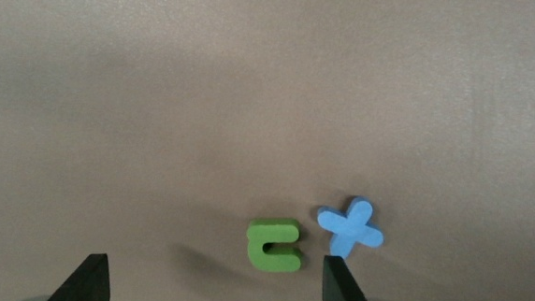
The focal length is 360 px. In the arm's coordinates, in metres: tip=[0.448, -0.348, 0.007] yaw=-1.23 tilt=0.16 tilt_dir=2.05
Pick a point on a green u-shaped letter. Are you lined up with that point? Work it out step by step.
Green u-shaped letter: pixel (259, 255)
Spot straight below the gripper: (223, 259)
Error right in the image ~ 0.019 m
Error up in the image ~ 0.007 m
Image right, in the arm's axes = (cos(yaw), sin(yaw)) = (cos(-1.23), sin(-1.23)) = (0.334, -0.942)
Image up, in the arm's axes = (-sin(yaw), cos(yaw)) = (0.942, 0.334)
Move = error right * image right + error up * image up = 0.019 * (0.334, -0.942) + 0.007 * (0.942, 0.334) = (0.013, -0.016) m
Goal = tip + move = (0.448, -0.348) + (0.013, -0.016) = (0.461, -0.364) m
Distance to move = sqrt(0.013**2 + (-0.016)**2) = 0.021 m
Lined up (within 0.02 m)? 0.021 >= 0.02, so no
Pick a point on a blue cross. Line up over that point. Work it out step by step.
Blue cross: pixel (350, 227)
Spot straight below the gripper: (223, 259)
Error right in the image ~ 0.060 m
Error up in the image ~ 0.021 m
Image right, in the arm's axes = (cos(yaw), sin(yaw)) = (cos(-1.23), sin(-1.23)) = (0.334, -0.942)
Image up, in the arm's axes = (-sin(yaw), cos(yaw)) = (0.942, 0.334)
Move = error right * image right + error up * image up = 0.060 * (0.334, -0.942) + 0.021 * (0.942, 0.334) = (0.040, -0.050) m
Goal = tip + move = (0.448, -0.348) + (0.040, -0.050) = (0.488, -0.398) m
Distance to move = sqrt(0.040**2 + (-0.050)**2) = 0.064 m
Already lined up (within 0.02 m)? 0.064 >= 0.02, so no
